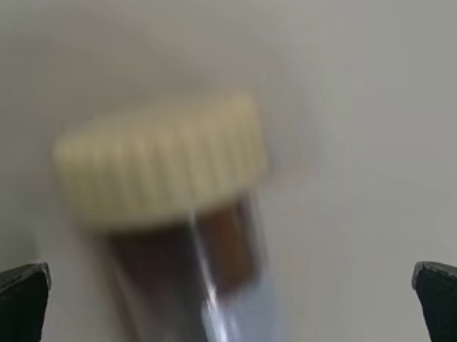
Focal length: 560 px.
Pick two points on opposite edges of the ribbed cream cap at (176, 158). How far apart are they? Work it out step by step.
True size ~ 3.8 cm
Edges: (62, 188), (262, 136)
Size in pixels = sqrt((262 - 62)**2 + (188 - 136)**2) = 207 px
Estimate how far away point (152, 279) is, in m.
0.098
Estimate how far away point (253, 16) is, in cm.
11.2
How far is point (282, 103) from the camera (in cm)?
11.8
